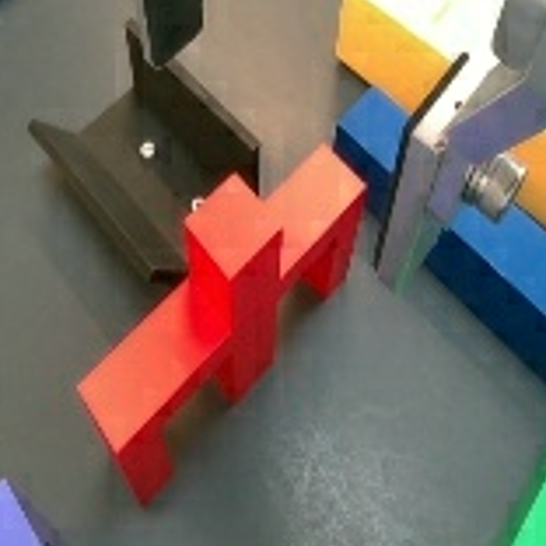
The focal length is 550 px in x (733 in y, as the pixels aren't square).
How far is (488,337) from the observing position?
325 mm

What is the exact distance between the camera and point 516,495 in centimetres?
28.9

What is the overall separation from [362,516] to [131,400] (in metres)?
0.128

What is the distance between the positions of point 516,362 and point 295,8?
260 mm

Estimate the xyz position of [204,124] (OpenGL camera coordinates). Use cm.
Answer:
(-4.3, 7.0, -33.7)

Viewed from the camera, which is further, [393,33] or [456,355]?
[393,33]

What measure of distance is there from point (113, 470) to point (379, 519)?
5.44 inches

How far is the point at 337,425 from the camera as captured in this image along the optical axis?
30.0 cm

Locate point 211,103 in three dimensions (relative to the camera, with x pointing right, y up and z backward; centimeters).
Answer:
(-3.7, 7.7, -32.7)

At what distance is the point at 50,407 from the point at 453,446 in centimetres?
21.9

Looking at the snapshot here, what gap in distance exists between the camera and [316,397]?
306 mm

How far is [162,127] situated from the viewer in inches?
14.64

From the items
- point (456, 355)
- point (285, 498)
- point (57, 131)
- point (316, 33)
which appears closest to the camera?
point (285, 498)

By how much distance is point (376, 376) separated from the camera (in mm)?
312

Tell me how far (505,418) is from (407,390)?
5.3cm

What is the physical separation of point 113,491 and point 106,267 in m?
0.104

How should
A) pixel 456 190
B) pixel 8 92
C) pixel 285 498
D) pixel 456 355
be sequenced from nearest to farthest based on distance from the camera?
pixel 456 190 → pixel 285 498 → pixel 456 355 → pixel 8 92

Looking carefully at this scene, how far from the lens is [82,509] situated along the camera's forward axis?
27.6 cm

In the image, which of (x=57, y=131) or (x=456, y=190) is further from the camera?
(x=57, y=131)

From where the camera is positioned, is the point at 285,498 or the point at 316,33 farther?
the point at 316,33

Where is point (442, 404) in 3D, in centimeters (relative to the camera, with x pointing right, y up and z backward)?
(9.3, -5.4, -30.7)

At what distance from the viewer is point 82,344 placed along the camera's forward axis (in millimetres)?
312

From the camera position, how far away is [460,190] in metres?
0.116
